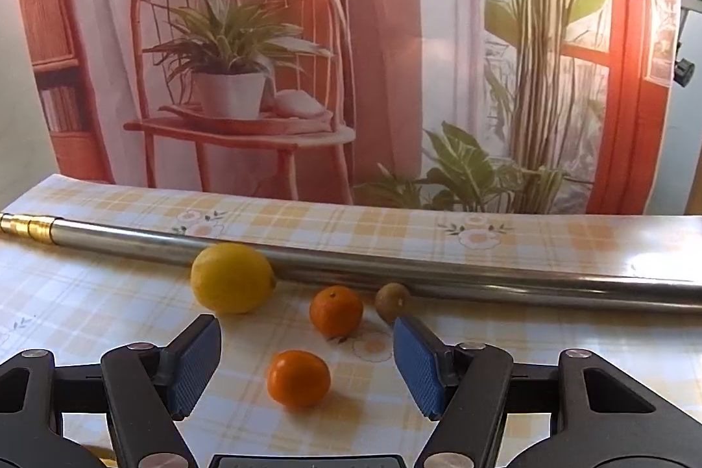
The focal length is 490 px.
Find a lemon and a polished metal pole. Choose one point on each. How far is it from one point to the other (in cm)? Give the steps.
Lemon: at (232, 278), depth: about 34.7 cm
Polished metal pole: at (459, 272), depth: about 34.9 cm
Gap across the image: about 16.8 cm
Depth gap = 34.9 - 34.7 = 0.2 cm
Total distance = sqrt(gap across the image^2 + depth gap^2) = sqrt(16.8^2 + 0.2^2) = 16.8 cm
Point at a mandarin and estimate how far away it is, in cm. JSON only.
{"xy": [299, 378], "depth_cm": 27.7}
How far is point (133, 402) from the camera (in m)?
0.073
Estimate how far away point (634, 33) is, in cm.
53.3
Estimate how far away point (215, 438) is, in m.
0.272
